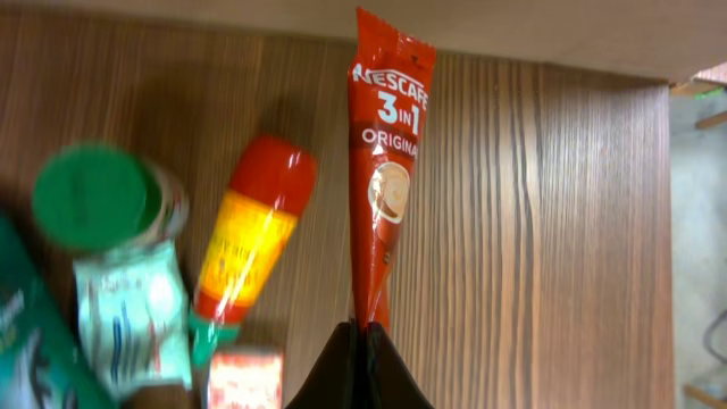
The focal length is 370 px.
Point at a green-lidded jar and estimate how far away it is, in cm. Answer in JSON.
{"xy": [109, 200], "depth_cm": 22.5}
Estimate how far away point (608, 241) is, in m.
0.356
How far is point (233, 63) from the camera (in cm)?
32.9
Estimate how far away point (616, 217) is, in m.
0.359
